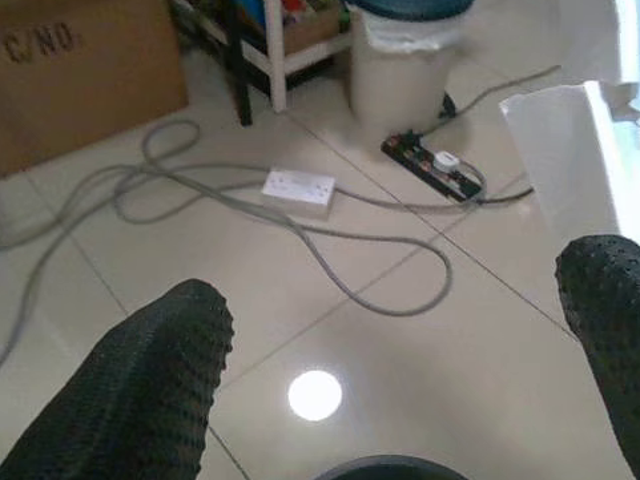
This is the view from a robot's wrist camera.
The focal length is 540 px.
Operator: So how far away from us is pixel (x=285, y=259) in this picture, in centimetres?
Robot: I'd estimate 101.0cm.
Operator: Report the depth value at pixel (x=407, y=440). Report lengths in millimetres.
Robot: 798mm from the camera.
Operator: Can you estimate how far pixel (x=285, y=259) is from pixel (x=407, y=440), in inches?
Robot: Around 15.4in.
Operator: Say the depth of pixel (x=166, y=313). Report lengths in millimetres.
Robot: 84mm or so.
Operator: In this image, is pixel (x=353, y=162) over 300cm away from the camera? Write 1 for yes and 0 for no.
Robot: 0
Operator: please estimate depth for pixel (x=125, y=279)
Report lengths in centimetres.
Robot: Pixel (x=125, y=279) sits about 97.8cm away.
